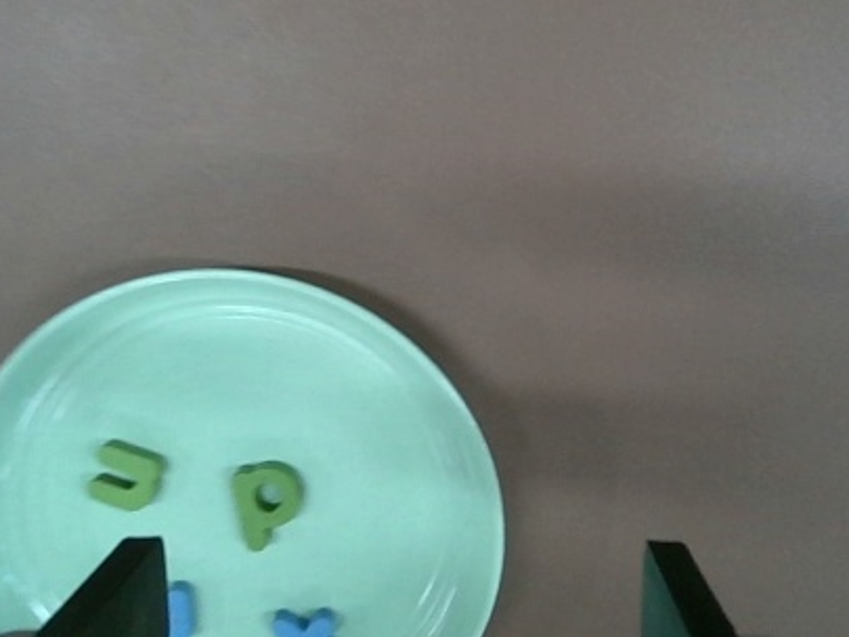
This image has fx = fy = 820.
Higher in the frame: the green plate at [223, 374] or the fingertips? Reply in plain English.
In the frame, the green plate at [223, 374] appears higher than the fingertips.
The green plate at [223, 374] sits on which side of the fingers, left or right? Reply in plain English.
left
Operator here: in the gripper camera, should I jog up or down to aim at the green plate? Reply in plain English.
Nudge it up.
